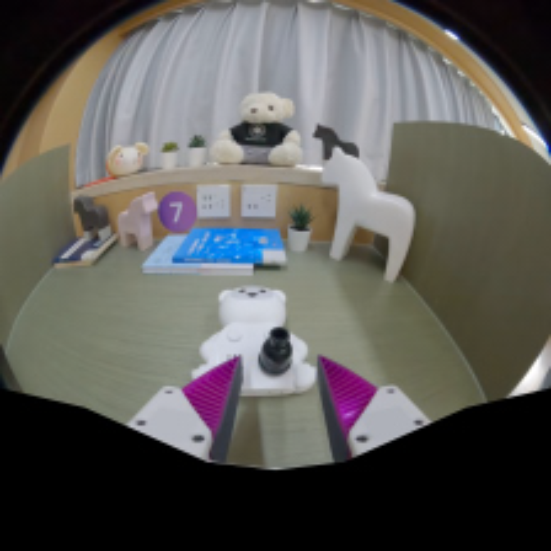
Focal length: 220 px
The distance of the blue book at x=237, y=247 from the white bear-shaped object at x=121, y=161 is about 19.3 inches.
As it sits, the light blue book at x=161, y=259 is 0.7 inches tall.
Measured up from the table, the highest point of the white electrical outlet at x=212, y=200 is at 5.6 inches.
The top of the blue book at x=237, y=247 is 1.3 inches above the table.
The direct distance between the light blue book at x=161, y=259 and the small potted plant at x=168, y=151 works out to 15.5 inches.
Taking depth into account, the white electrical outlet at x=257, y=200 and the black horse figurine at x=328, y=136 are 11.4 inches apart.
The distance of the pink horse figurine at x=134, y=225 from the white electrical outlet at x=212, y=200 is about 8.7 inches.
